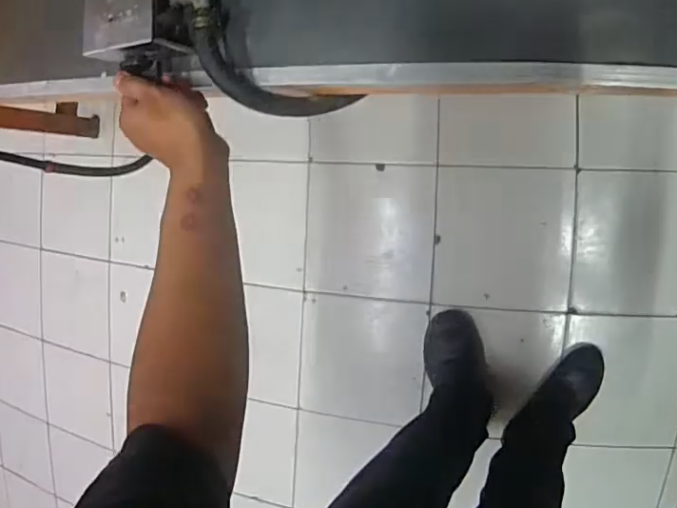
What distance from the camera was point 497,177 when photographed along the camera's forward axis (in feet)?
3.900

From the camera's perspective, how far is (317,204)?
52.18 inches

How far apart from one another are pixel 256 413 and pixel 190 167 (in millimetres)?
1090

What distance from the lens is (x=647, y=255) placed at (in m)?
1.090

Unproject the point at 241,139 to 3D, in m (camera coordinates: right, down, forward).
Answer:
(-0.226, -0.268, 1.335)

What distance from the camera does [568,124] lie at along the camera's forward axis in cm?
110.0

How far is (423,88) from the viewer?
0.478m

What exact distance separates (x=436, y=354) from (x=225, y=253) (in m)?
0.883

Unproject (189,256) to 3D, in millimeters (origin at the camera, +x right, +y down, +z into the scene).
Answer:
(-109, 3, 421)

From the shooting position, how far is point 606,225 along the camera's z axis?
1122 mm

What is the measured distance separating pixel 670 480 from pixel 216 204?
1.181m

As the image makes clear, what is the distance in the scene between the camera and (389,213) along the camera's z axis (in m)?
1.270

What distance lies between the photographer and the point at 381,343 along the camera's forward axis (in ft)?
4.273

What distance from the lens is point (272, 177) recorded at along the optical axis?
53.11 inches

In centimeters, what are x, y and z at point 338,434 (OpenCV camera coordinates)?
(0.5, 43.8, 136.8)

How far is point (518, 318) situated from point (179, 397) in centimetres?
95.6
